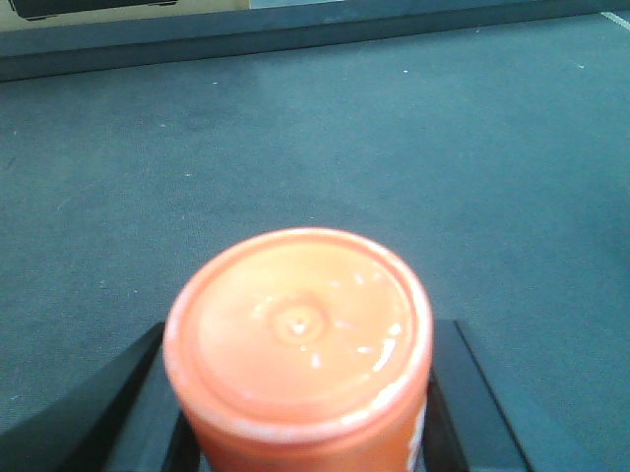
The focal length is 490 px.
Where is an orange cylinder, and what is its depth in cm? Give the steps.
Pixel: (298, 336)
Endpoints: (164, 350), (431, 350)
Span in the image = 431 - 164 = 267 px
Actual span ≈ 4.6 cm
Distance = focal length × actual span / span in the image = 490 × 4.6 / 267 = 8.4 cm
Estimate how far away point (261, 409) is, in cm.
7.5
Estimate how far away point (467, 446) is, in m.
0.071
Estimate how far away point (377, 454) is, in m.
0.077
